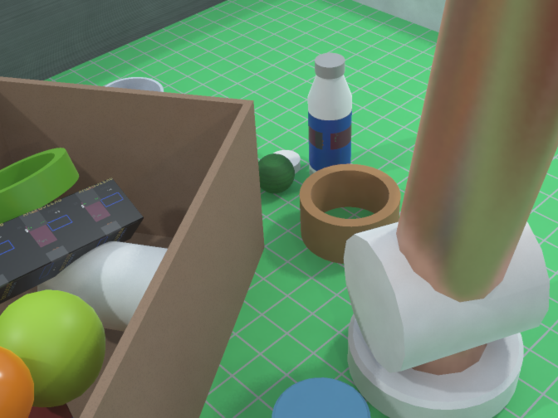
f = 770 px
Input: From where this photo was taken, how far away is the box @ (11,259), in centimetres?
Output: 56.3
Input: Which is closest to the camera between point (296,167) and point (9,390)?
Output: point (9,390)
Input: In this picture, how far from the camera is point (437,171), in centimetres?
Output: 45.9
